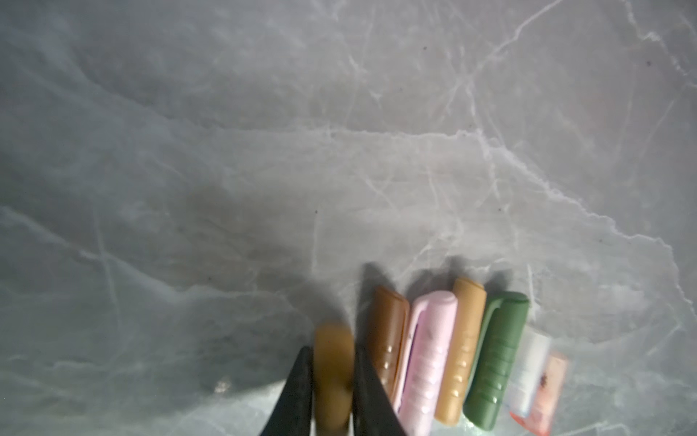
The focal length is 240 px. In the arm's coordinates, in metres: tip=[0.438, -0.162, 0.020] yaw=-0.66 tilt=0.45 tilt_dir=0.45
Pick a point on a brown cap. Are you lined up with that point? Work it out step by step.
Brown cap: at (388, 318)
Where the gripper would land: (332, 361)
Gap right in the picture ≈ 0.020 m
Gap up in the picture ≈ 0.017 m
Picture right, in the arm's axes = (cos(yaw), sin(yaw)) = (cos(-0.66), sin(-0.66)) = (0.790, -0.613)
Picture up, in the arm's axes = (-sin(yaw), cos(yaw)) = (0.613, 0.790)
Move = gap right × picture right + gap up × picture up = 0.020 × (0.790, -0.613) + 0.017 × (0.613, 0.790) = (0.026, 0.001) m
Goal = tip + move = (0.438, -0.162) + (0.026, 0.001) = (0.464, -0.161) m
Distance to move = √(0.026² + 0.001²) = 0.026 m
Lined up (within 0.02 m)? 0.026 ≥ 0.02, so no
